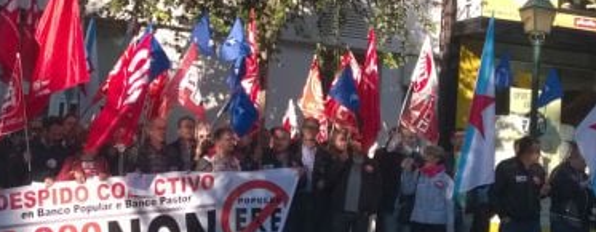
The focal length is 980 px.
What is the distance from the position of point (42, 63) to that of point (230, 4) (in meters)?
3.20

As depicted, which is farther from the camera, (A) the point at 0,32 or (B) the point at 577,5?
(B) the point at 577,5

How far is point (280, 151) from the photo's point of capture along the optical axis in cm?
1027

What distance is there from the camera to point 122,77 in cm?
982

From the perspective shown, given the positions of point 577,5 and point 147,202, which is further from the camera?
point 577,5

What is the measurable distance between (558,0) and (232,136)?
27.4 ft

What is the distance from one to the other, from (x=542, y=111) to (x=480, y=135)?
7228mm

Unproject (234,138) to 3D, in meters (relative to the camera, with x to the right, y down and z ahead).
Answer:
(-0.66, 0.23, 10.18)

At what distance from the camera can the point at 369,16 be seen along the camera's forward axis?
1313 cm

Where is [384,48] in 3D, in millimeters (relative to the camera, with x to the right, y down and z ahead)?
(1358, -1062, 15632)

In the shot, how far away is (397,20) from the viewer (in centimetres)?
1250

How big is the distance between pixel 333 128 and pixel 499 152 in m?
6.46

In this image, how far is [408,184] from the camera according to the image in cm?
1030

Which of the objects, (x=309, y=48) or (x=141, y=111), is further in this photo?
(x=309, y=48)

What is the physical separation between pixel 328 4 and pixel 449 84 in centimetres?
494

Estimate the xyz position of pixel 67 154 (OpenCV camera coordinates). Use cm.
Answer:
(-235, 39, 994)

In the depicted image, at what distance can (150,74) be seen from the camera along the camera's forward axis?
10.1 m

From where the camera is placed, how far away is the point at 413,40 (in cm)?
1626

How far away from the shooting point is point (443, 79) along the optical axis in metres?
16.3

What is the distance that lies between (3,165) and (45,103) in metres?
0.74

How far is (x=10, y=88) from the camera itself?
358 inches

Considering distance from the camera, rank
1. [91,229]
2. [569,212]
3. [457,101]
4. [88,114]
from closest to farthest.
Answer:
[91,229] < [569,212] < [88,114] < [457,101]

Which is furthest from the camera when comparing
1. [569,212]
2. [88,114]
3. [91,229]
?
[88,114]
